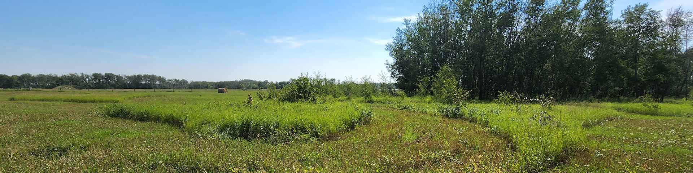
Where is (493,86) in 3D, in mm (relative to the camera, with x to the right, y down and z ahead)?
(19081, 23, 32438)

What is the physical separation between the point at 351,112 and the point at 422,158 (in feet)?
15.9

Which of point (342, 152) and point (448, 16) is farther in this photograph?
point (448, 16)

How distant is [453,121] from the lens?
402 inches

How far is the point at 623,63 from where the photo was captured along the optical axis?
27.2 metres

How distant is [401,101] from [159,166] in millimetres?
19961

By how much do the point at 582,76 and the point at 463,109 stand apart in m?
28.1

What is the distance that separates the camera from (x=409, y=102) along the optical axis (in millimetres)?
22234

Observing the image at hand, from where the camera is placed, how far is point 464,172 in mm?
4145

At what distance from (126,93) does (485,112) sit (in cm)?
5438

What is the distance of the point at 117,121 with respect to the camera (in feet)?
34.0

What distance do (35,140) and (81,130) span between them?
1241 millimetres

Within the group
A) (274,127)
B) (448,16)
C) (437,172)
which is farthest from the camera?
(448,16)

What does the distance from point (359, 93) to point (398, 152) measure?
2606 centimetres

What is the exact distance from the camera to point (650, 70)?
1089 inches

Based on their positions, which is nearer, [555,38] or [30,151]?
[30,151]

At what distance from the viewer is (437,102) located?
837 inches

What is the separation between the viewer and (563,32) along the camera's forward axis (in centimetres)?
2694

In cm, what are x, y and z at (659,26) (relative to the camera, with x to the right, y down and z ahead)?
(3508, -674, 2805)

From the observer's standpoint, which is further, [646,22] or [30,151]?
[646,22]

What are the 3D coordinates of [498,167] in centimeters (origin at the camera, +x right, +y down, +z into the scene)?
(266, 142, 438)

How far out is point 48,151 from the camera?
5.82 m

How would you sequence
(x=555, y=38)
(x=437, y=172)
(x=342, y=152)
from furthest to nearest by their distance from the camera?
1. (x=555, y=38)
2. (x=342, y=152)
3. (x=437, y=172)
